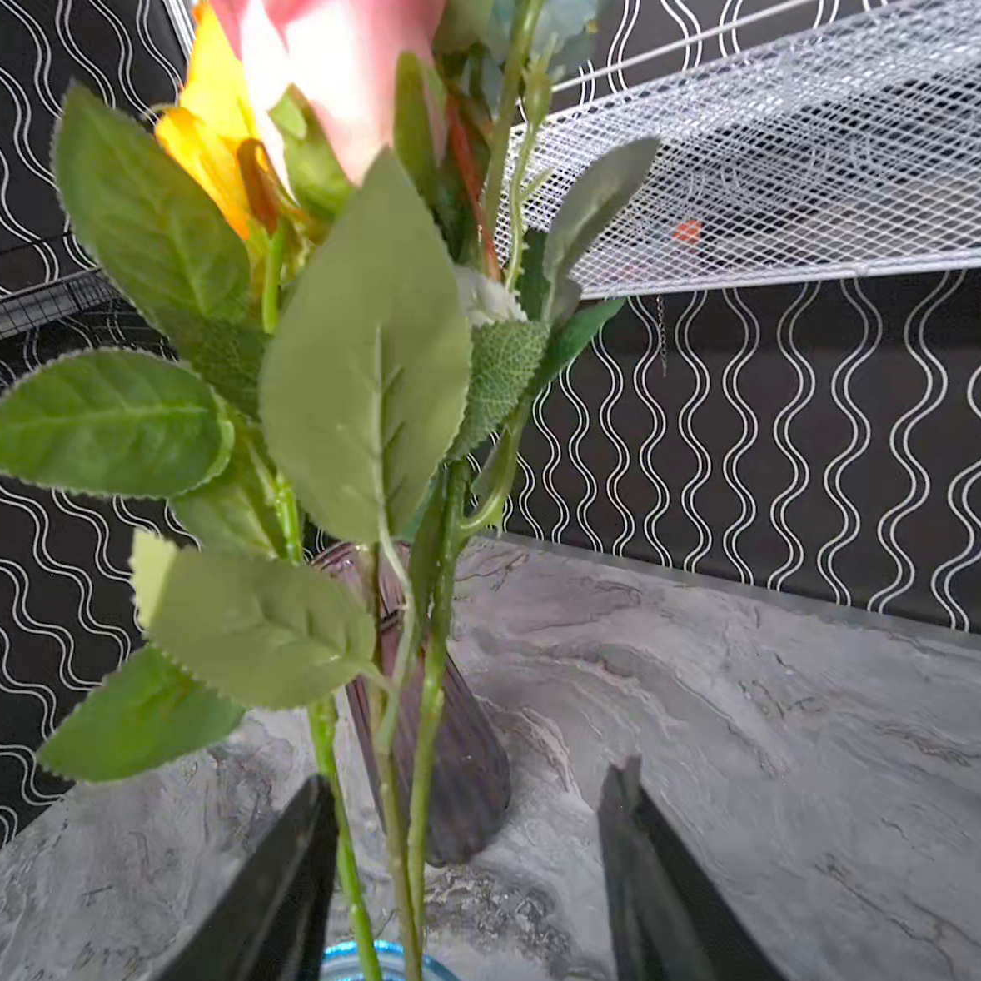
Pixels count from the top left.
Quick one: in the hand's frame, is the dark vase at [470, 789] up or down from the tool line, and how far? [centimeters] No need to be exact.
down: 26 centimeters

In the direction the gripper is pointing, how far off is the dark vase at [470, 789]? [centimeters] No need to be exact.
20 centimeters

